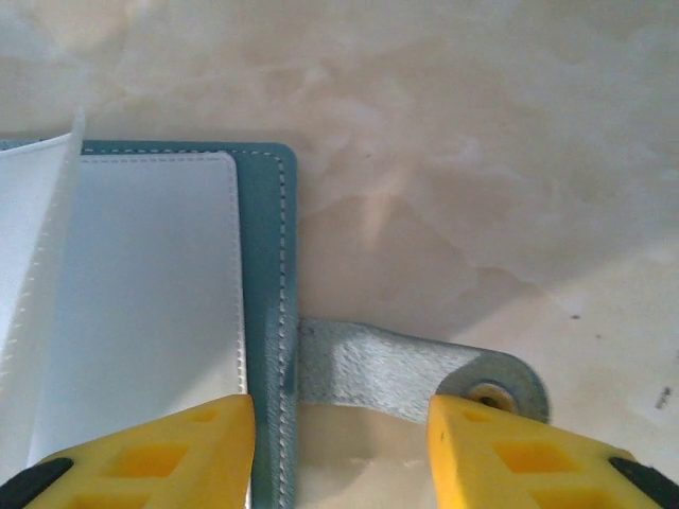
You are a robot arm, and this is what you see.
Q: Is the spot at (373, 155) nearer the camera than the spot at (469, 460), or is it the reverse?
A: the spot at (469, 460)
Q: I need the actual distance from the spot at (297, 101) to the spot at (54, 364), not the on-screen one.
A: 8.5 cm
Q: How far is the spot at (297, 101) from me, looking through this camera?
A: 10.1 cm
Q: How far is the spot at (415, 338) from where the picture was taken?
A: 10.6 cm
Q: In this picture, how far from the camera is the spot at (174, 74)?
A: 9.9 cm
